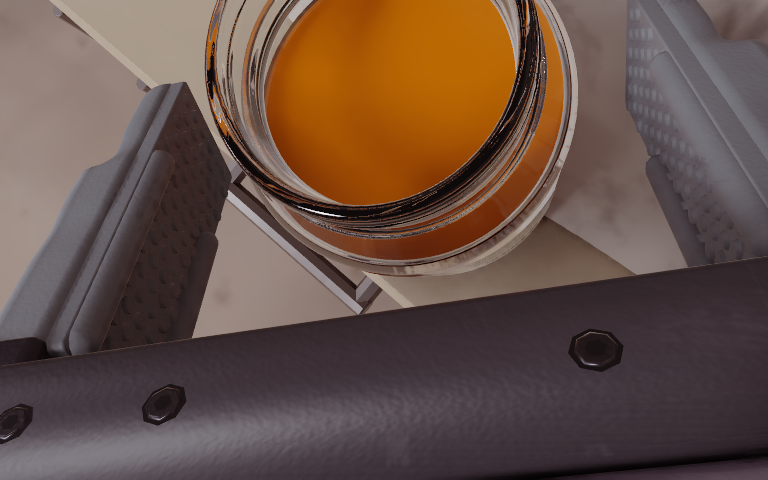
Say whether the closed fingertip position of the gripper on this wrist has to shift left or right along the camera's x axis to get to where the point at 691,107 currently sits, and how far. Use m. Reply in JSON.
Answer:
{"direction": "right", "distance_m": 0.041}

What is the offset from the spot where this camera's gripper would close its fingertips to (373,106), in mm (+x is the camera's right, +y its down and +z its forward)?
(-8, 4, -3)

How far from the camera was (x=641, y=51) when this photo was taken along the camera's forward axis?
0.13 meters

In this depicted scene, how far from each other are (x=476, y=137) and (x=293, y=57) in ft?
0.15

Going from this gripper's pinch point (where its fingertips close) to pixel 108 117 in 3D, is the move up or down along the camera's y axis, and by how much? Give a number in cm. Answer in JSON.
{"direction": "up", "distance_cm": 20.0}

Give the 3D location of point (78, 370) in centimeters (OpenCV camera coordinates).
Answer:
(-3.4, 1.5, 7.5)

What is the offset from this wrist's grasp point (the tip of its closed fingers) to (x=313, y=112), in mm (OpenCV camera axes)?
(-21, 5, 0)

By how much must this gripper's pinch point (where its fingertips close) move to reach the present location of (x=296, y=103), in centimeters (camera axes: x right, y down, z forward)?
(-2.5, 0.2, 0.1)

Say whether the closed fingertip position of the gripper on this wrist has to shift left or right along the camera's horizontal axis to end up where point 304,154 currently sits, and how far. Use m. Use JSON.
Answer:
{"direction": "left", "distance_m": 0.023}

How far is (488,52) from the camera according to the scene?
0.14 metres

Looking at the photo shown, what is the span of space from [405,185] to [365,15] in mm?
40

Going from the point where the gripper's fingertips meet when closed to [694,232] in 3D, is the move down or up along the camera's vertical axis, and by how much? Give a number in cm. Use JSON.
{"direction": "down", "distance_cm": 3.2}

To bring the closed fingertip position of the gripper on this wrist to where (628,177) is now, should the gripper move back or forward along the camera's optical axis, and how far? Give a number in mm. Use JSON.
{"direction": "forward", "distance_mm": 46}

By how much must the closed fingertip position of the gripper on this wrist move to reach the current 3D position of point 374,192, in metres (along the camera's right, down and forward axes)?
(-0.007, 0.023, -0.004)

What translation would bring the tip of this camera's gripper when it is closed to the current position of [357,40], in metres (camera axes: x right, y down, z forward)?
(-0.011, -0.011, -0.001)

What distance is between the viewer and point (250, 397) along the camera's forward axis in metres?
0.07

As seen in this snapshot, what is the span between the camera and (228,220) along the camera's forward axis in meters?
1.20

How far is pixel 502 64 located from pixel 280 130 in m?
0.05

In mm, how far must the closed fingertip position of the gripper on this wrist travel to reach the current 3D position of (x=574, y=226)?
76

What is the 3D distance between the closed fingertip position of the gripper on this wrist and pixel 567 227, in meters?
0.07
